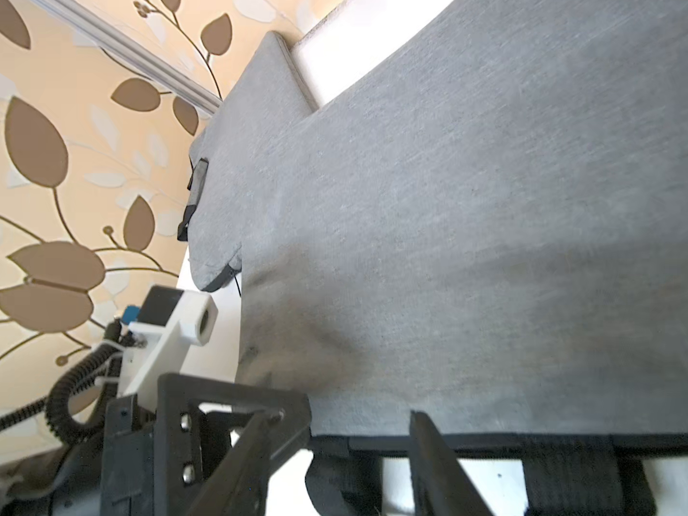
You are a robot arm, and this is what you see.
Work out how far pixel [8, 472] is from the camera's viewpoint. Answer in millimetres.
171 millimetres

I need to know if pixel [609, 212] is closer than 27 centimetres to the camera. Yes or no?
yes

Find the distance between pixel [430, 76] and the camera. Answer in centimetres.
28.3 centimetres

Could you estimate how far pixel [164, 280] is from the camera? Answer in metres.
0.734 metres

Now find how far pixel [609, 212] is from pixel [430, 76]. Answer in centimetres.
17.9 centimetres

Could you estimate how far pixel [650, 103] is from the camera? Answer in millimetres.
171 millimetres

